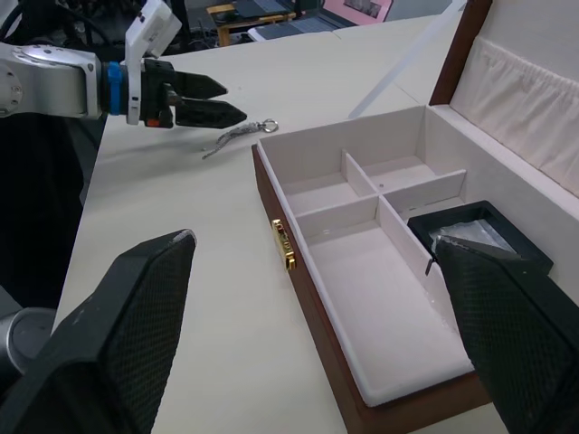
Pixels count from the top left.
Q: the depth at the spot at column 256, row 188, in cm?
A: approx. 34 cm
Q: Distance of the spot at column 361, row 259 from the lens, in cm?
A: approx. 26 cm
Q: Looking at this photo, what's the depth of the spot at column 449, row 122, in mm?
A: approx. 294 mm
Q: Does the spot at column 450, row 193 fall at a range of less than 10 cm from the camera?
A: no
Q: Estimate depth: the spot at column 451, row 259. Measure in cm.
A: approx. 9 cm
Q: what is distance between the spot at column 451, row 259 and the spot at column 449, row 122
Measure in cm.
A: approx. 24 cm
